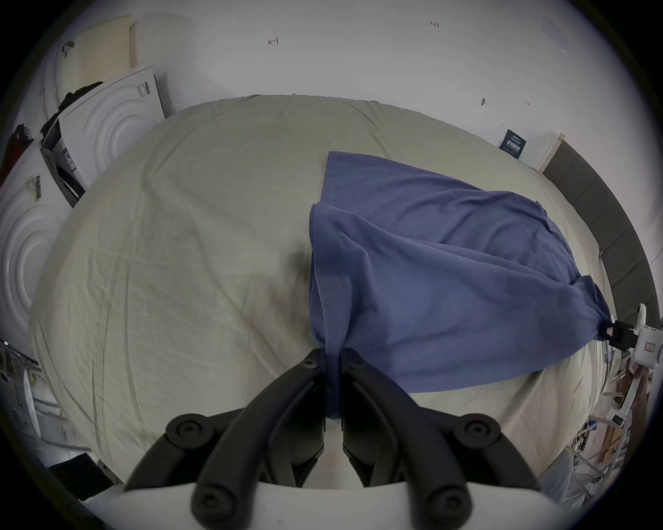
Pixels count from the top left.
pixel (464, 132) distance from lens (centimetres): 57
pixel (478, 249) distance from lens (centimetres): 20
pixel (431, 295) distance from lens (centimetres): 16
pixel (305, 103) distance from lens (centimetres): 47
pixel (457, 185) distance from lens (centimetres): 27
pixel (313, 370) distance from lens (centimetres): 8
